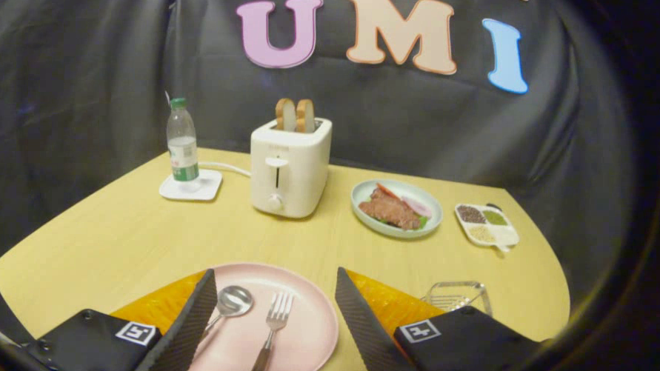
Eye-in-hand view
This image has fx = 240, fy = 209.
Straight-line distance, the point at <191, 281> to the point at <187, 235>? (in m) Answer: Somewhere around 0.300 m.
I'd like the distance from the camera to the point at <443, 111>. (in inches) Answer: I'd estimate 26.3 in.
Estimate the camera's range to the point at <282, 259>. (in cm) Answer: Roughly 35.6 cm from the viewpoint.
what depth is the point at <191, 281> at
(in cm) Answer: Maybe 11.1 cm.
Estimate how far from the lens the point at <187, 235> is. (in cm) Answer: Approximately 35.8 cm.
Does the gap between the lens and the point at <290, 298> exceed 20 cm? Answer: yes
